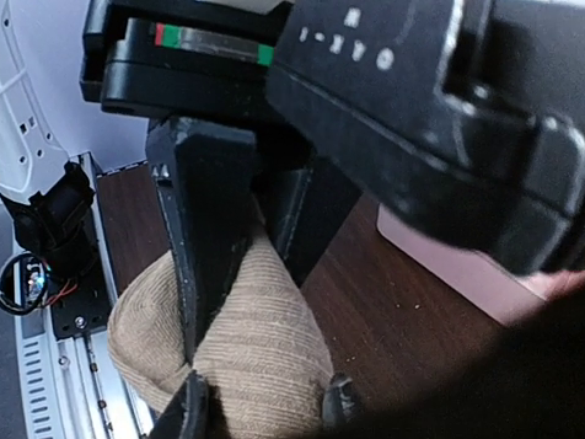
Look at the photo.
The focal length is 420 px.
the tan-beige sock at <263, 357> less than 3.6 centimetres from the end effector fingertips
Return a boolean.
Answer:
True
